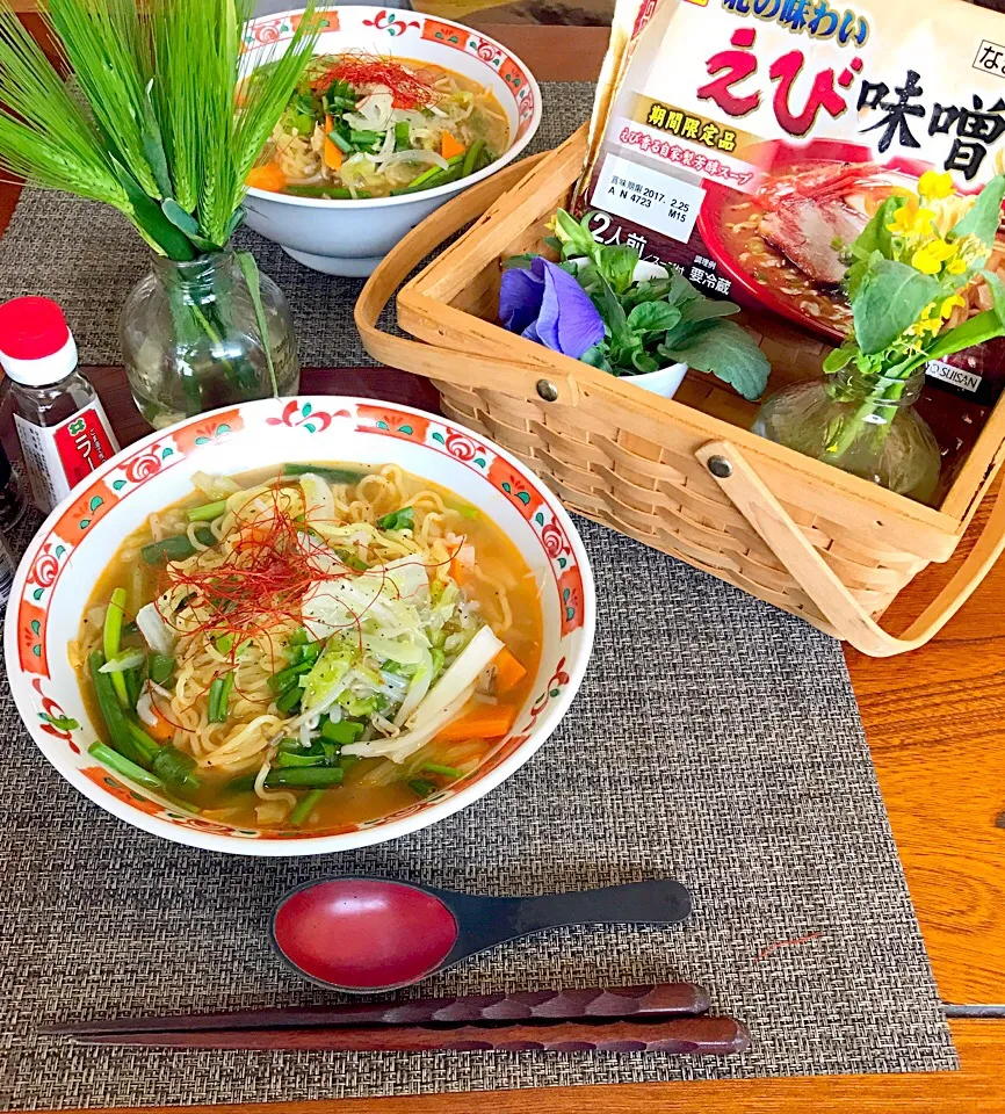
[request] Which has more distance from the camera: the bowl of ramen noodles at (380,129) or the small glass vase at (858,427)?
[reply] bowl of ramen noodles
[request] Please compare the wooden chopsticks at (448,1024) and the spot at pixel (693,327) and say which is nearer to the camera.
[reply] wooden chopsticks at (448,1024)
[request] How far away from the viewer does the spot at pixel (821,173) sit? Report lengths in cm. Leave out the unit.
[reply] 62.6
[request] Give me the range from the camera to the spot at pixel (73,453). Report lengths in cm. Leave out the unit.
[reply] 61.0
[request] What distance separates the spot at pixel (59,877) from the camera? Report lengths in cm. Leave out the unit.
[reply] 54.6
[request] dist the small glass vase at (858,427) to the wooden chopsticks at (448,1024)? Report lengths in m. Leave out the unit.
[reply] 0.281
